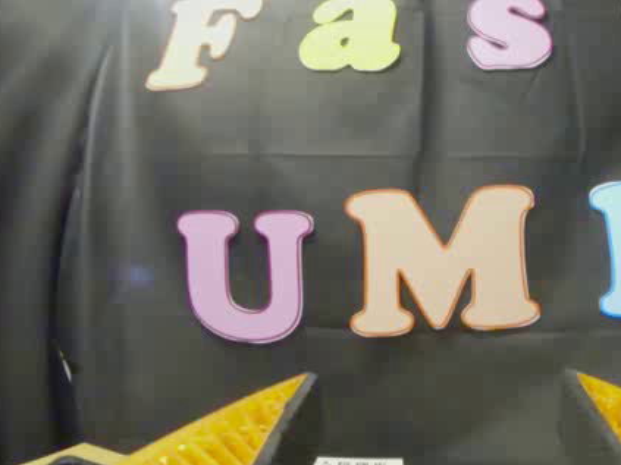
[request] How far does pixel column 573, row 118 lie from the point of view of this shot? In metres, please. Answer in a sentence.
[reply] Judging by eye, pixel column 573, row 118 is 0.819 m from the camera.
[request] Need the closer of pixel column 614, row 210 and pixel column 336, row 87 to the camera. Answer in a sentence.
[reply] From the camera's viewpoint, the closer of pixel column 614, row 210 and pixel column 336, row 87 is pixel column 614, row 210.
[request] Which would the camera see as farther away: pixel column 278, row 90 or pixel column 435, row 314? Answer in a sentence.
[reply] Between pixel column 278, row 90 and pixel column 435, row 314, the one lying at greater depth is pixel column 278, row 90.
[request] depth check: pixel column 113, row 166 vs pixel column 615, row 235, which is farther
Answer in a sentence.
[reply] In this photo, of pixel column 113, row 166 and pixel column 615, row 235, the more distant one is pixel column 113, row 166.
